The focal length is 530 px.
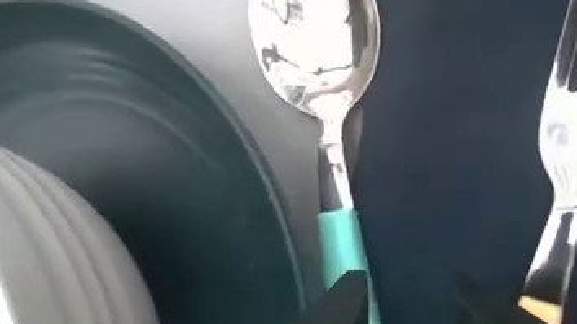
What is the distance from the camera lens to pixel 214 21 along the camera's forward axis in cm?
17.3

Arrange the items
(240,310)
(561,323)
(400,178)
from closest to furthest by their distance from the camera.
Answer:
(561,323), (400,178), (240,310)

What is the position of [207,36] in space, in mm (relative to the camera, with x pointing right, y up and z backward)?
(-25, 39, -174)

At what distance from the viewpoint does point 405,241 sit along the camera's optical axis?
0.445ft

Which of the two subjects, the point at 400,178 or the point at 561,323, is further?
the point at 400,178

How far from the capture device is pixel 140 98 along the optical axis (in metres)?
0.172

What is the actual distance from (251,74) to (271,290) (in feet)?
0.215

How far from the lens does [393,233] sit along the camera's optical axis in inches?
5.40

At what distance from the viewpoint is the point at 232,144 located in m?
0.146

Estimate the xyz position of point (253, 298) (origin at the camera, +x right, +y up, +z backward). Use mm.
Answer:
(-10, -40, -156)

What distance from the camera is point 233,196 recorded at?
0.521 feet

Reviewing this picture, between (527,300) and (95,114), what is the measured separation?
14.4 centimetres

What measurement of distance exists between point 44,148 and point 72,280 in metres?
0.093

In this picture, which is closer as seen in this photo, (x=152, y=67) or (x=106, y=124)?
(x=152, y=67)

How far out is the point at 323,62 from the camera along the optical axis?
15.5 cm

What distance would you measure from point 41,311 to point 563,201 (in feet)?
0.367

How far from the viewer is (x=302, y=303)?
13.8cm
